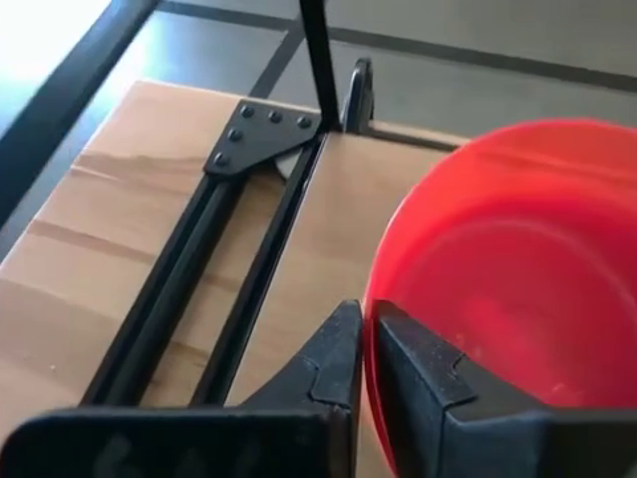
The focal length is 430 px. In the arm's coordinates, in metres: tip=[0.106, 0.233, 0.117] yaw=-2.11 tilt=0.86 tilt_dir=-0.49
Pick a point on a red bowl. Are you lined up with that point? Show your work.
Red bowl: at (564, 256)
Spot straight below the gripper: (362, 396)
Error right in the image ≈ 0.071 m
Error up in the image ≈ 0.032 m
Image right, in the arm's axes = (cos(yaw), sin(yaw)) = (cos(-2.11), sin(-2.11)) = (-0.513, -0.858)
Image up, in the arm's axes = (-sin(yaw), cos(yaw)) = (0.858, -0.513)
Move = error right · image right + error up · image up = 0.071 · (-0.513, -0.858) + 0.032 · (0.858, -0.513) = (-0.009, -0.077) m
Target = tip + move = (0.106, 0.233) + (-0.009, -0.077) = (0.097, 0.156) m
Length of the move = √((-0.009)² + (-0.077)²) = 0.078 m
Lined up (within 0.02 m)? 0.078 ≥ 0.02, so no
